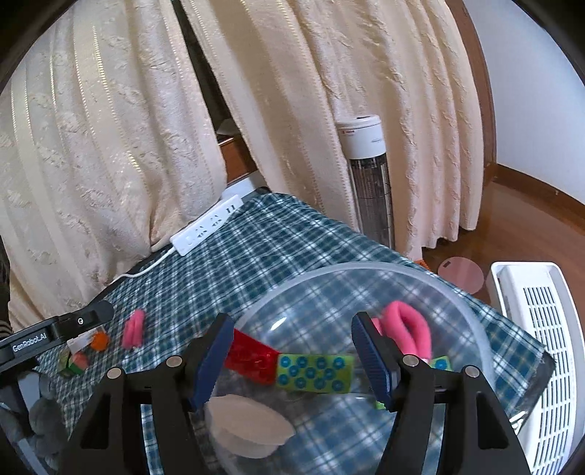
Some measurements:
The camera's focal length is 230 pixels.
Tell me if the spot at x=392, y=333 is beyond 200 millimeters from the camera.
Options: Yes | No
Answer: No
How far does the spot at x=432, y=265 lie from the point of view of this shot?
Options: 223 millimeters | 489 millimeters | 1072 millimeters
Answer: 1072 millimeters
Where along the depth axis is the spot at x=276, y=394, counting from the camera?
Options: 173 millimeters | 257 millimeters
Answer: 173 millimeters
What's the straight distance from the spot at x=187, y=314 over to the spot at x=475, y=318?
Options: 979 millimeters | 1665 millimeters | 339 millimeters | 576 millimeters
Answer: 339 millimeters
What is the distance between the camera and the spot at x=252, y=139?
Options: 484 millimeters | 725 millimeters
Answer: 484 millimeters
